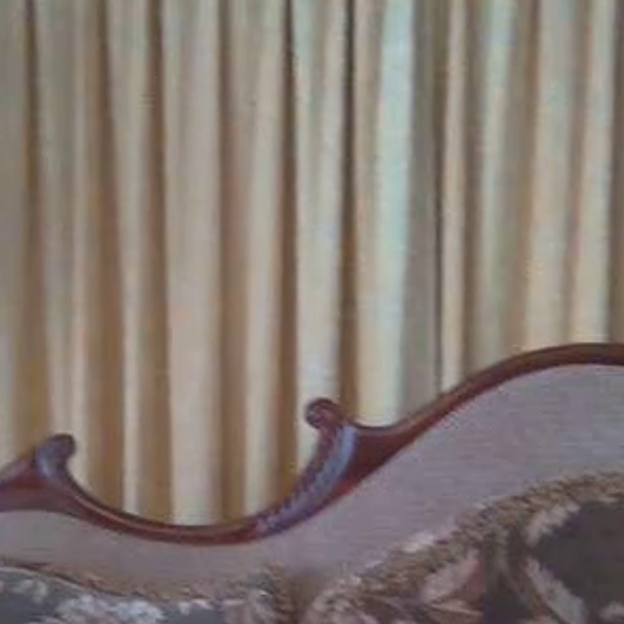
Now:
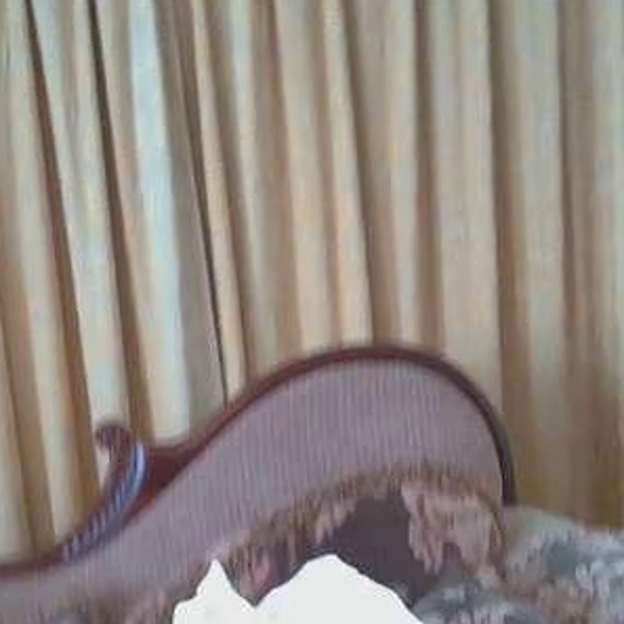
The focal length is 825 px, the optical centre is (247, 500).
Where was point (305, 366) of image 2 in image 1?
[532, 363]
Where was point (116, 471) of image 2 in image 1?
[321, 450]
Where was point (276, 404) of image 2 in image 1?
[496, 399]
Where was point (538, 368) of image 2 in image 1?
out of view
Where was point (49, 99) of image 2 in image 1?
[296, 84]
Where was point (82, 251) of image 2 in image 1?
[311, 234]
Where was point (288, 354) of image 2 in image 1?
[512, 353]
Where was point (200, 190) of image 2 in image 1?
[437, 179]
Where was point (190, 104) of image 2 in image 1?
[437, 91]
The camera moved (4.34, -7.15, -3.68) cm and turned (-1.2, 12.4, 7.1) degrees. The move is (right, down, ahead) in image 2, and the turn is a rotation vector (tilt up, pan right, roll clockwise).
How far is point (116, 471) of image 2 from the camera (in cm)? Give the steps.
In image 1: (321, 450)
Lens distortion: small
With the camera's turn undone = (321, 450) rotated by (1.2, -12.4, -7.1) degrees = (134, 435)
Shift in y = 435 - 471 = -36 px
Pixels from centre = 435 - 500 = -65 px
Depth = (focal length · move down - pixels from centre · move ahead) / shift = (825 · (-7.15) - (-65) · (-3.68)) / (-36) = (-5898.75 - 239.2) / (-36) = -6137.95 / (-36) = 170.5 cm
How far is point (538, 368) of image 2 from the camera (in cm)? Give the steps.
In image 1: out of view, so can't triangulate
Depth ≈ 223.3 cm
